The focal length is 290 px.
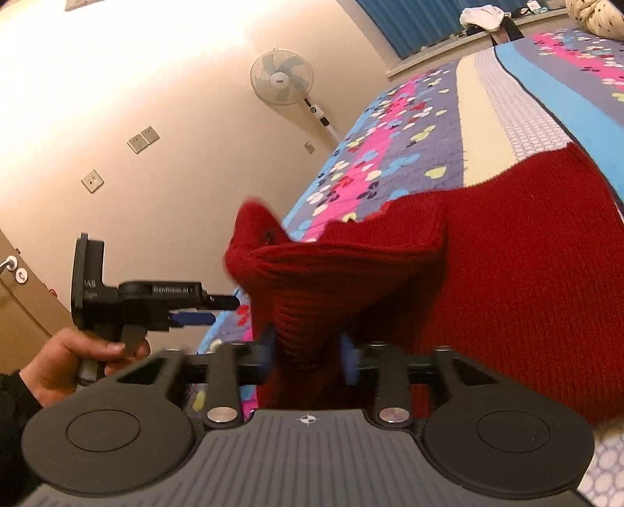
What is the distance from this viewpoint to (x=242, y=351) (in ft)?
0.304

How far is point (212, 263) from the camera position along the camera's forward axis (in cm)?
147.5

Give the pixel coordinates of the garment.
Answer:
(487, 281)

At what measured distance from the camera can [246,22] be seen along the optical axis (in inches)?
69.22

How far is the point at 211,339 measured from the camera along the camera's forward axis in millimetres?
493

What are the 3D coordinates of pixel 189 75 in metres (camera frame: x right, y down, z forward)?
(-0.771, -1.197, 1.497)

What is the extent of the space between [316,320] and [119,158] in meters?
1.495

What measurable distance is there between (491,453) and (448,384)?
2.7 cm

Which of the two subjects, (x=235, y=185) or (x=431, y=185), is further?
(x=235, y=185)

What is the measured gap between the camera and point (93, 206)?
1050 millimetres

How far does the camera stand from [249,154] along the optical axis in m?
1.771

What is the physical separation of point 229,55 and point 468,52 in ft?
5.669

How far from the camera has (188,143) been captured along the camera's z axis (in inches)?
57.41

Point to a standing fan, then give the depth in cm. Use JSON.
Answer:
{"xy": [282, 84], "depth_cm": 175.8}

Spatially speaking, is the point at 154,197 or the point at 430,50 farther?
the point at 430,50

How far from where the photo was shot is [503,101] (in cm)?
49.2

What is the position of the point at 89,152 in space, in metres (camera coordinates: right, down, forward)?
(-1.054, -0.517, 1.035)

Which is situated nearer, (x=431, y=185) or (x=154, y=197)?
(x=431, y=185)

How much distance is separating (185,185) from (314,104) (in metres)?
1.173
